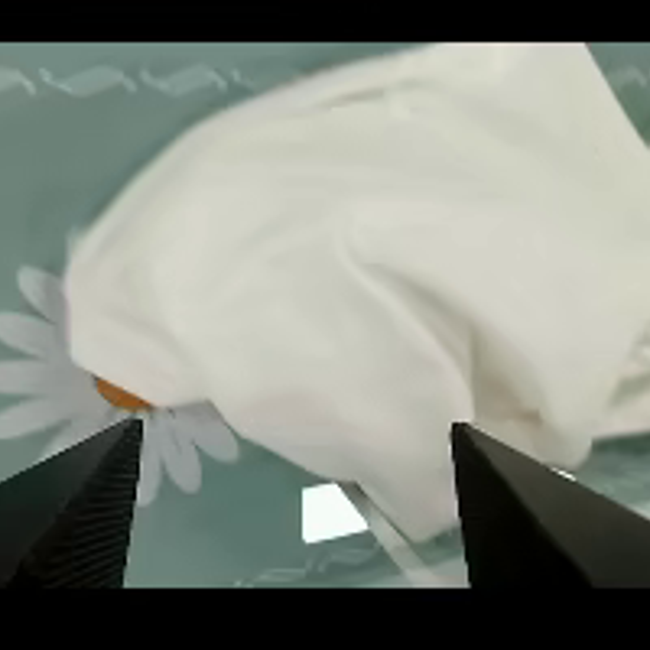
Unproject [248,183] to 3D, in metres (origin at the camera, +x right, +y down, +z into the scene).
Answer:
(-0.030, -0.055, 0.305)

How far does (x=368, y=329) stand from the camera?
32.6cm

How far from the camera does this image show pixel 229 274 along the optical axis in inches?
12.04

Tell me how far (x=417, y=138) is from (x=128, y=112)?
12.2 centimetres

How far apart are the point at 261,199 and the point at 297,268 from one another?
31mm

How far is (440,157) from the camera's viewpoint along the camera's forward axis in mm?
340

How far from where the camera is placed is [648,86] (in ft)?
1.26

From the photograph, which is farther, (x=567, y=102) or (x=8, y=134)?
(x=567, y=102)

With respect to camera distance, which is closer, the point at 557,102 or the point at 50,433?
the point at 50,433

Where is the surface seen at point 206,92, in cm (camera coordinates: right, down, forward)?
(-4.5, -8.8, 29.4)

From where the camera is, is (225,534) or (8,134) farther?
(225,534)

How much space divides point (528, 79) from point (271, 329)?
16.3cm

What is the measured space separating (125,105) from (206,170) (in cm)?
3.8

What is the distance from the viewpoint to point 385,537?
0.37 m

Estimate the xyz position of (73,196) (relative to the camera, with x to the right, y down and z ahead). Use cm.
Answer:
(-9.1, -4.6, 27.9)

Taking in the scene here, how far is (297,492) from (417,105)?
0.17 metres

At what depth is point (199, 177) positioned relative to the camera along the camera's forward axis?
29.7cm

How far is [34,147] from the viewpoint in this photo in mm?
271

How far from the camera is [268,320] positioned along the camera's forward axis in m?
0.31

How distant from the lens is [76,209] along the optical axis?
281mm
